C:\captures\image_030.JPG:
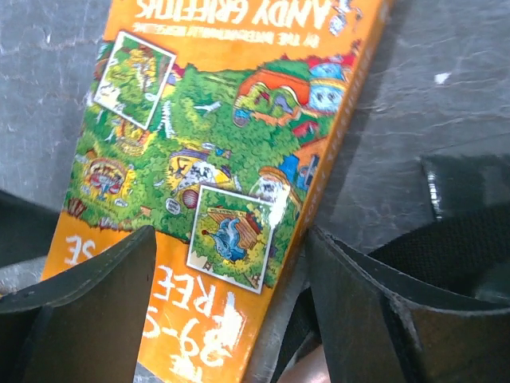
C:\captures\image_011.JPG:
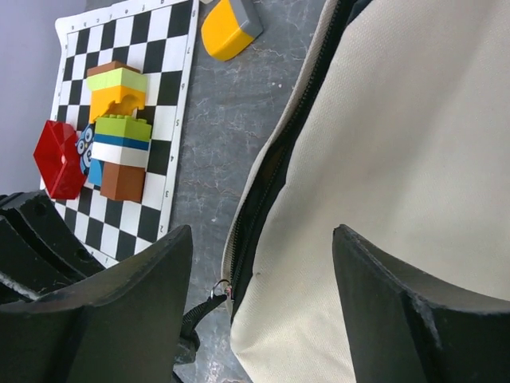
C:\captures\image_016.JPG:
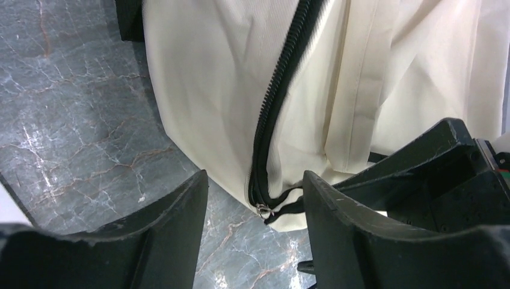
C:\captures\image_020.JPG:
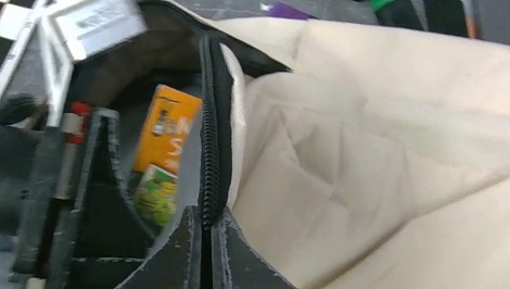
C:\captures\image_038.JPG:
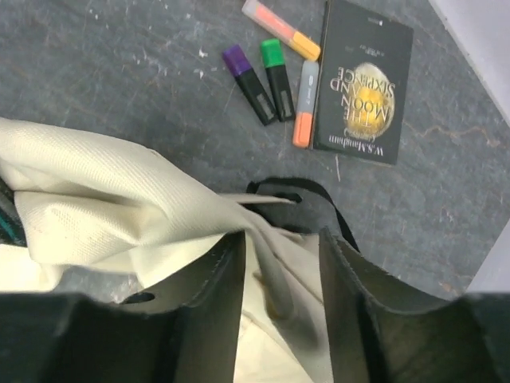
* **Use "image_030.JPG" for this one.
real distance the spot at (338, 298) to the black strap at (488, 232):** 5.4 centimetres.
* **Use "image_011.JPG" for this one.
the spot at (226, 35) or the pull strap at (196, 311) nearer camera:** The pull strap at (196, 311).
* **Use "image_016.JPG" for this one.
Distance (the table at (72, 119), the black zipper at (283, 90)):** 13.5 centimetres.
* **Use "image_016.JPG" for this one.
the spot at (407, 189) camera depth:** 18.0 centimetres.
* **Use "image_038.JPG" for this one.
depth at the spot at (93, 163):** 12.7 centimetres.
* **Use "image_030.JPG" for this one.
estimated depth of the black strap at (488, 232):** 11.4 centimetres.
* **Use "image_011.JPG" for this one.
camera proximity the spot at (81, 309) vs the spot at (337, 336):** The spot at (81, 309).
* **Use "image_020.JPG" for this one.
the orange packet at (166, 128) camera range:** 28.1 centimetres.
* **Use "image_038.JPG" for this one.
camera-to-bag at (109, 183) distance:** 12.9 centimetres.
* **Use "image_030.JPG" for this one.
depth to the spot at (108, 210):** 16.9 centimetres.
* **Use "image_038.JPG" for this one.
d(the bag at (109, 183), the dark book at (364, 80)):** 44.7 centimetres.
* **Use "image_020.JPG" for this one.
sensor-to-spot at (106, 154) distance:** 22.8 centimetres.
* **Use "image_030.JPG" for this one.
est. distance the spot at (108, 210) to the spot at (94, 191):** 1.3 centimetres.
